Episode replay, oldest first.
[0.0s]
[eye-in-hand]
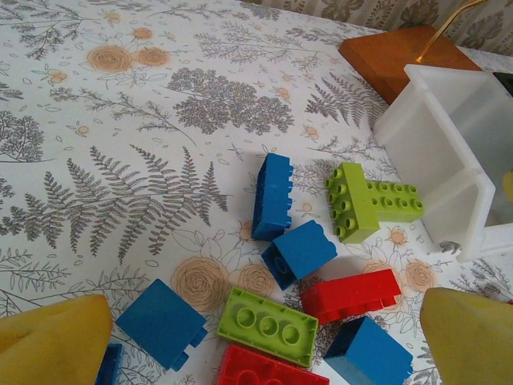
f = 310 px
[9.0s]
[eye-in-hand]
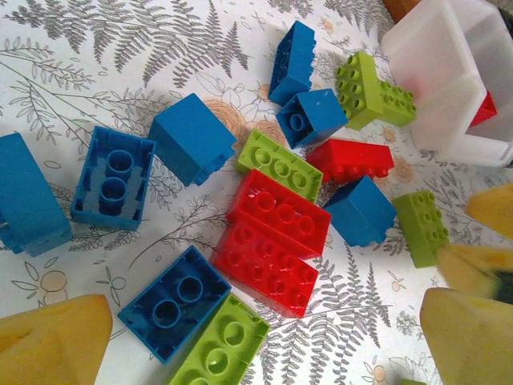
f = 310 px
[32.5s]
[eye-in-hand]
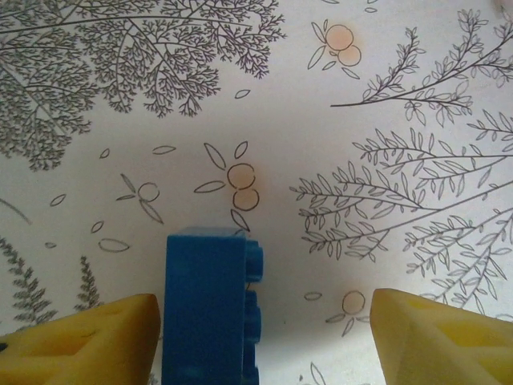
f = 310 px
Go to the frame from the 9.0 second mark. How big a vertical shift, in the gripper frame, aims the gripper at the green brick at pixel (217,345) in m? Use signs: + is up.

-0.074

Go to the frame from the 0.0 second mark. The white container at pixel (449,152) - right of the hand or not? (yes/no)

Yes.

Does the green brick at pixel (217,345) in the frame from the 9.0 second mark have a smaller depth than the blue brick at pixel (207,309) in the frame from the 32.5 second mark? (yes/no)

No.

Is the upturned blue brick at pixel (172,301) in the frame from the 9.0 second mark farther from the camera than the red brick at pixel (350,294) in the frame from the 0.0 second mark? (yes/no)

No.

